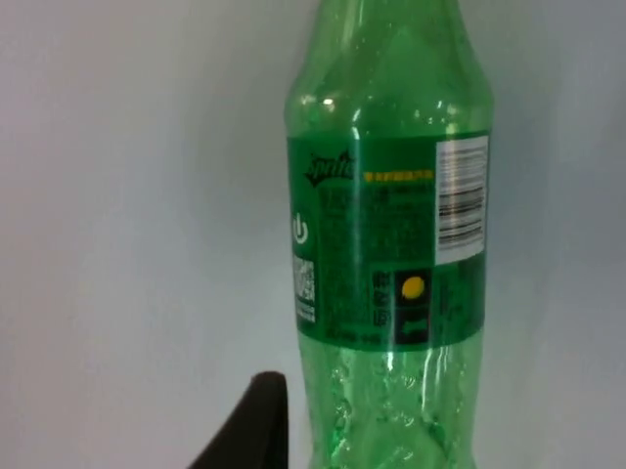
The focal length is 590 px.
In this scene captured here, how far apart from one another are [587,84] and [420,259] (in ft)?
0.32

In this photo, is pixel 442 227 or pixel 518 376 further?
pixel 518 376

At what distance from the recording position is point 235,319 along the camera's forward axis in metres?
0.23

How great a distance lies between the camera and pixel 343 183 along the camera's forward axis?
0.16 metres

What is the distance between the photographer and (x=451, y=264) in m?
0.16

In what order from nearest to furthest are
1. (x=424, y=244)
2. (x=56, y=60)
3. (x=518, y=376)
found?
(x=424, y=244) < (x=56, y=60) < (x=518, y=376)

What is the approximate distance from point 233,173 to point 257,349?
0.223 feet

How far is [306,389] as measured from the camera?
0.23 m

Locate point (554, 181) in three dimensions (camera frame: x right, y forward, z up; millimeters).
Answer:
(85, 212, 25)

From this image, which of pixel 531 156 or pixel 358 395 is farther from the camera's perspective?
pixel 531 156

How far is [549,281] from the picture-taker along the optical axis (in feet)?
0.72

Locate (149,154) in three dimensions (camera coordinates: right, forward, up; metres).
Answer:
(-0.058, 0.214, 0.035)

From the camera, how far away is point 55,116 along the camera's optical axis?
21.2cm

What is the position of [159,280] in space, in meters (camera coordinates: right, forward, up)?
(-0.057, 0.225, -0.011)

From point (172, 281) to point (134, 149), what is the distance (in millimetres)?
50

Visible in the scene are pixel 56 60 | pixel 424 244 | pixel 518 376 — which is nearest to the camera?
pixel 424 244

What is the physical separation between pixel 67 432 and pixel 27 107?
4.98 inches

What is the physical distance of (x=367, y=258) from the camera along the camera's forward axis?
0.16 m

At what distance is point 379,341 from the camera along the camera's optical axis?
0.546 feet

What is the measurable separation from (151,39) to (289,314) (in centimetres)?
10.9

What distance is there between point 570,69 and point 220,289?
0.14 metres

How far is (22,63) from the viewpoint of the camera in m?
0.21

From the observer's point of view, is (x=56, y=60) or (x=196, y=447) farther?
(x=196, y=447)
